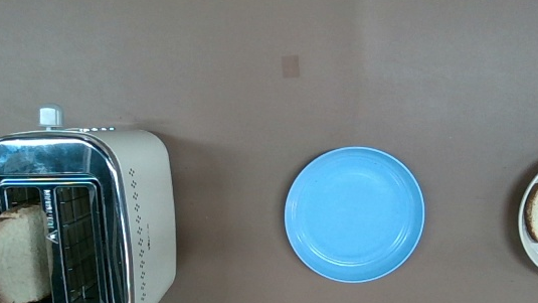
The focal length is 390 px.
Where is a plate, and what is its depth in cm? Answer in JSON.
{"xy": [354, 211], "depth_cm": 56.8}
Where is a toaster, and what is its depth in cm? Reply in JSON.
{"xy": [100, 181], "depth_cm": 39.2}
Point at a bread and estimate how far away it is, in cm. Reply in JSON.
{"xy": [10, 247], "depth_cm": 38.1}
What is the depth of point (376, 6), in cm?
52.9
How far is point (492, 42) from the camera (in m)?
0.532
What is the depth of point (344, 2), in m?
0.529
